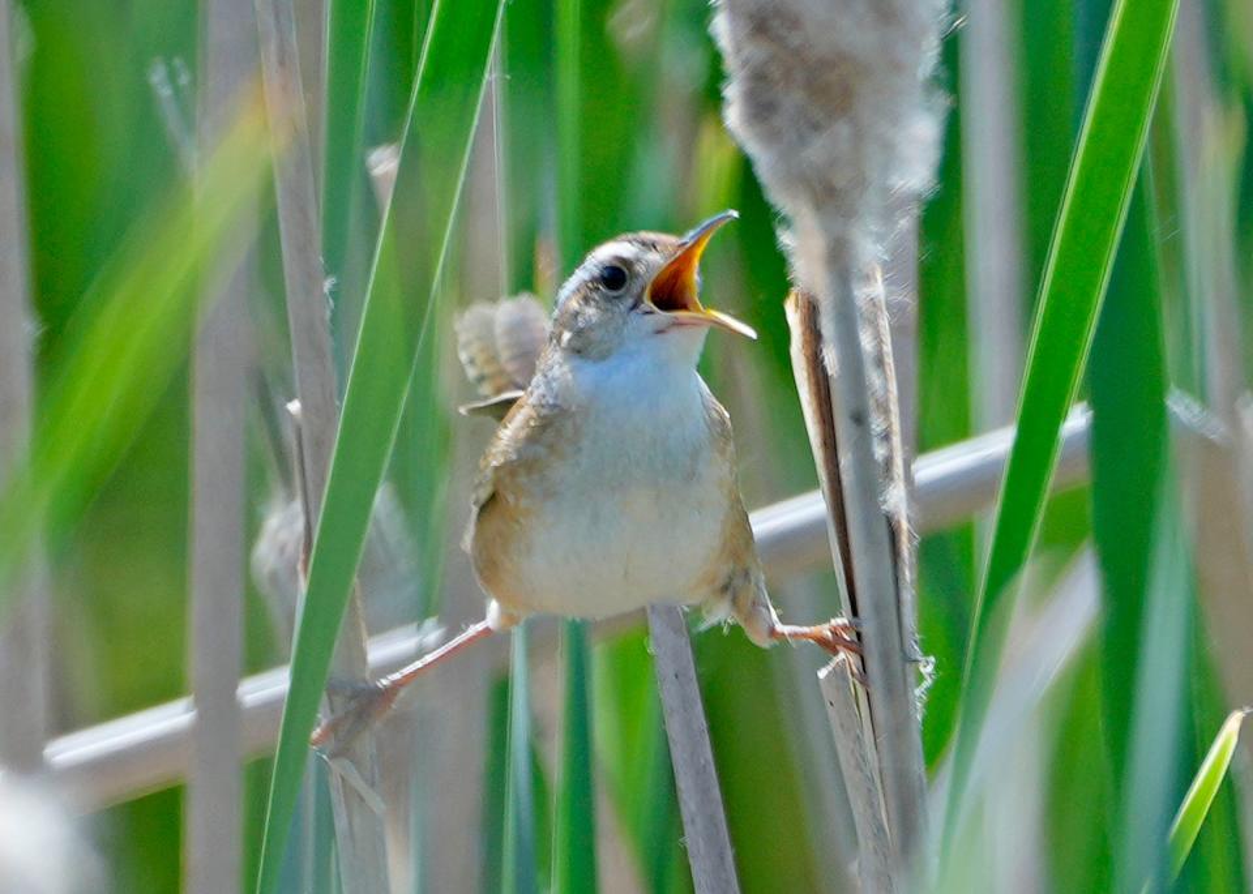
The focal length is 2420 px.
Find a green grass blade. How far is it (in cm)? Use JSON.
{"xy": [1125, 458], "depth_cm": 33.7}
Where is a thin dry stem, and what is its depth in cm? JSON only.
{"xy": [781, 556], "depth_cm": 45.8}
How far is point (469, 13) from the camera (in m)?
0.333
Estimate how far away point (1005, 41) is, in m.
0.440
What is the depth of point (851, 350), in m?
0.322
